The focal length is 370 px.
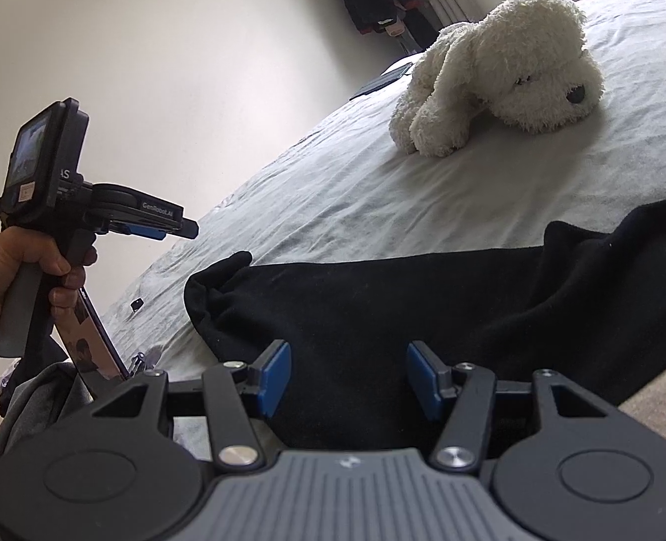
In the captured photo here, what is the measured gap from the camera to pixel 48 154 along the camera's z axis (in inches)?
7.17

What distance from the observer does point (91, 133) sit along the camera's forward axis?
1.328 m

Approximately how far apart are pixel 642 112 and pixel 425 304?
23.1cm

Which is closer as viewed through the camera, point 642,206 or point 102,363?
point 642,206

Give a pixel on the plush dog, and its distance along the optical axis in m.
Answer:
[499,74], 0.255 m

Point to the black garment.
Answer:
(444,298)

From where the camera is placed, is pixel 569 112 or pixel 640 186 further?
pixel 569 112

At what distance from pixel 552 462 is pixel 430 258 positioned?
172 millimetres

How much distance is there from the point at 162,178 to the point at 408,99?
1451 mm

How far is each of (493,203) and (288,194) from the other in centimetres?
44.8

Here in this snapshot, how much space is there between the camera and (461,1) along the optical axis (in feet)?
5.529

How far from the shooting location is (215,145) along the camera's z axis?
1668 mm

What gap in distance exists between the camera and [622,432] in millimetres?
51

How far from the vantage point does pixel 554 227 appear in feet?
0.501

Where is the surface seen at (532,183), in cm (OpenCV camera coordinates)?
(13.2, -5.7, 21.6)

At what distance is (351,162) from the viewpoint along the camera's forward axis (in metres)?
0.502

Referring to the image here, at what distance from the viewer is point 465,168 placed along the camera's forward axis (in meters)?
0.289

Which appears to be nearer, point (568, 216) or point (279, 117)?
point (568, 216)

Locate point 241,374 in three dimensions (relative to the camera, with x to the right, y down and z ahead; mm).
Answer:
(-25, 29, 98)

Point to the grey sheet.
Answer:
[344,189]
